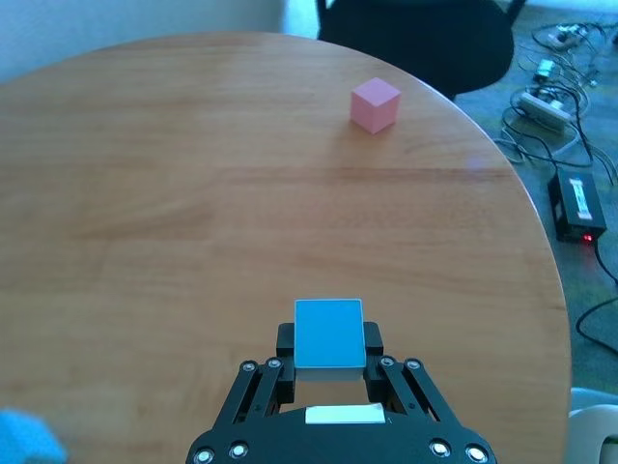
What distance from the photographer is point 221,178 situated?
31.4 cm

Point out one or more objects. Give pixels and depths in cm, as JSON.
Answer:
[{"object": "dark chair", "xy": [414, 40], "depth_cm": 104.9}, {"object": "power strip", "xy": [545, 105], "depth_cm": 138.6}]

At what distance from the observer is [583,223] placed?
1.082 meters

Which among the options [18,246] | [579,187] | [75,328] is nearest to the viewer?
[75,328]

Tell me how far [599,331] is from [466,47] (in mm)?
816

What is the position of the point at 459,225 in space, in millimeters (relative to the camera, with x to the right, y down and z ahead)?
(112, -7, 274)

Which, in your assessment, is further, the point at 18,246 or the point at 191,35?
the point at 191,35

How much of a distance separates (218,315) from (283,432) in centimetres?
15.2

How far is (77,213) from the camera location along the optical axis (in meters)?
0.301

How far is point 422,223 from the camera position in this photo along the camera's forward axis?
27.6 centimetres

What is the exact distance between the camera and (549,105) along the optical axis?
4.541 ft

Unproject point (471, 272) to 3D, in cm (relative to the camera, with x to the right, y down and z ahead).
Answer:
(11.1, 2.4, 25.1)

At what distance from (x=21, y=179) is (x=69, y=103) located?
106mm

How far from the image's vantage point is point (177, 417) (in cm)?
20.9

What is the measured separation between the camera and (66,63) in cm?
43.7

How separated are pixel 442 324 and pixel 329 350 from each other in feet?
0.362

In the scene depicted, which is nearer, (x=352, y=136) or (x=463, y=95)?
(x=352, y=136)

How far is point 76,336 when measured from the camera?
240 mm
